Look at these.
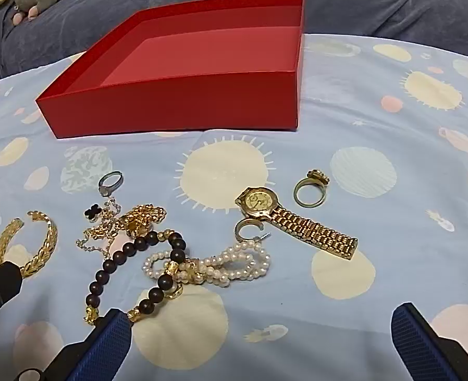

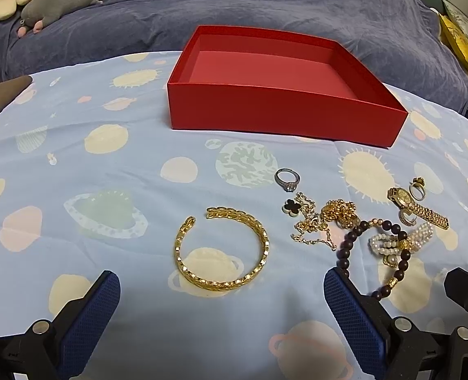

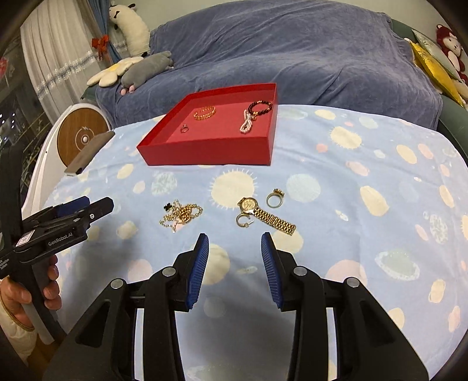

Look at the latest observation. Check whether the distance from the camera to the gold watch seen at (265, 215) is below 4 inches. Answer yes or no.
No
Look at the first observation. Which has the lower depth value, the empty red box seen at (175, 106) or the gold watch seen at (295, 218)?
The gold watch
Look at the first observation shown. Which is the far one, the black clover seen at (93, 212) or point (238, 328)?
The black clover seen at (93, 212)
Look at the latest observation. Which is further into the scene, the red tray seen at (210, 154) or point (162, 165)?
Point (162, 165)
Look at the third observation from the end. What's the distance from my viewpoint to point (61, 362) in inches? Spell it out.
Three inches
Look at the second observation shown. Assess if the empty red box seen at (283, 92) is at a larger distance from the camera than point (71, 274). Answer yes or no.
Yes
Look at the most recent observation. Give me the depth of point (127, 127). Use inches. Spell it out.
Twenty inches
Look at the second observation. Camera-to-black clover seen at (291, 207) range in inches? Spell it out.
Seven inches
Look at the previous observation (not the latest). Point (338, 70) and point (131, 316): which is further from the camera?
Point (338, 70)
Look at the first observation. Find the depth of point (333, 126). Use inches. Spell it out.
Nine inches
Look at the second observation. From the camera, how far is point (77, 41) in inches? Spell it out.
Twenty-six inches
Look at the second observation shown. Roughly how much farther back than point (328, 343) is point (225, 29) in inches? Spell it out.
Nine inches
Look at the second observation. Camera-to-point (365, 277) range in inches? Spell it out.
Six inches
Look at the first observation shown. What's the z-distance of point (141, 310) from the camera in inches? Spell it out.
Six inches
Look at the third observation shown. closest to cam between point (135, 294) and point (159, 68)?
Point (135, 294)
